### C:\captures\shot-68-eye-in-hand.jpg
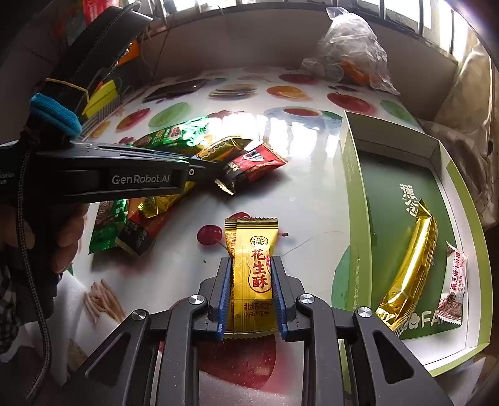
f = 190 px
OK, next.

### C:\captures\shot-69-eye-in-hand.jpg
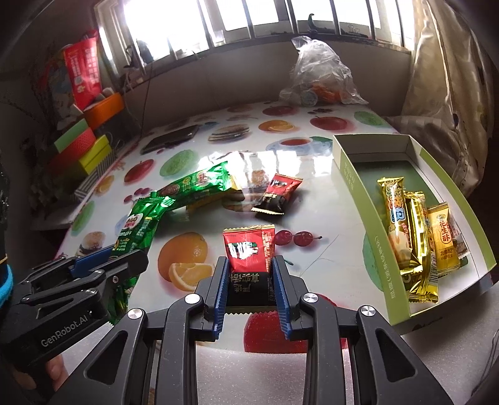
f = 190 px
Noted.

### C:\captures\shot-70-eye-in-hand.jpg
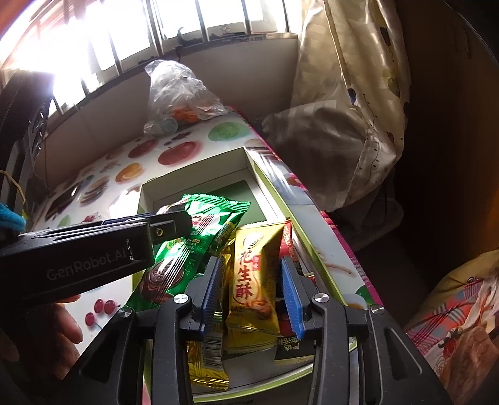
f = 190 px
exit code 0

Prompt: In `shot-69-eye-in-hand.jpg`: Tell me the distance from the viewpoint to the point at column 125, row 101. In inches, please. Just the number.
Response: 21.3

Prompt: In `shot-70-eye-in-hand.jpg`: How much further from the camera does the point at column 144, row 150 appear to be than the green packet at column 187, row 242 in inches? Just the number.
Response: 10.7

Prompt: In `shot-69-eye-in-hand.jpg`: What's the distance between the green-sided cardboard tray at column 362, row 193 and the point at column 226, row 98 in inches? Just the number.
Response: 22.2

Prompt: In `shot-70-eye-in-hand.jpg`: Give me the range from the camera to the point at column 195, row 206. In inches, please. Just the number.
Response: 6.3

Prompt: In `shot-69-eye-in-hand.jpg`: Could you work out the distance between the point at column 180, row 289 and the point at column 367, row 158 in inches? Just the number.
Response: 11.9

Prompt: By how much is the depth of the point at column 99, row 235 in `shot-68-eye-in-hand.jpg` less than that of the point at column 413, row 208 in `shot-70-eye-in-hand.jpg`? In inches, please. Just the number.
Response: 15.5

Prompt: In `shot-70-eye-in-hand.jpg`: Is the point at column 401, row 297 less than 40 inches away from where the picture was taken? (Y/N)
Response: Y

